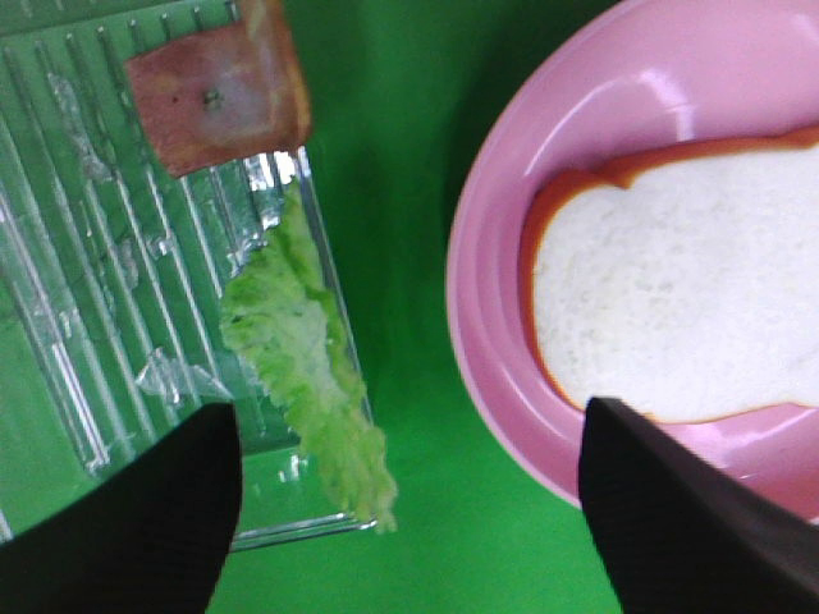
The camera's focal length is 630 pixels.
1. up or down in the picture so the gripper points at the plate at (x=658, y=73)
Up
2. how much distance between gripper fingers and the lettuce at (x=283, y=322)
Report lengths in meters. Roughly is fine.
Approx. 0.13 meters
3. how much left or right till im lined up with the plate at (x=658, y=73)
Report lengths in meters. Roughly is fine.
0.09 meters right
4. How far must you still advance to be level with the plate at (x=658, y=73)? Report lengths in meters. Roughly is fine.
Approx. 0.12 meters
